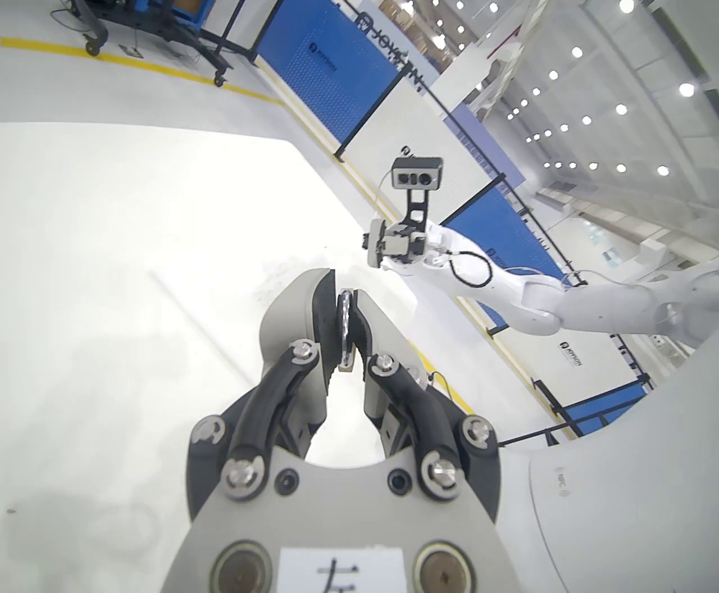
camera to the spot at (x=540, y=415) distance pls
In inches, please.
around 121.3 inches

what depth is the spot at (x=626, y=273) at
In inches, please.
around 160.3 inches

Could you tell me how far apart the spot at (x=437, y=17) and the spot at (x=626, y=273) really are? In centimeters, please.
around 541.7 centimeters

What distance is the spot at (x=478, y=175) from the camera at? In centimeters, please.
around 266.9 centimeters

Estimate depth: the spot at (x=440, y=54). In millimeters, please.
around 4333 millimeters

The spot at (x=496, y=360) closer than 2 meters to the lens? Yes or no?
no

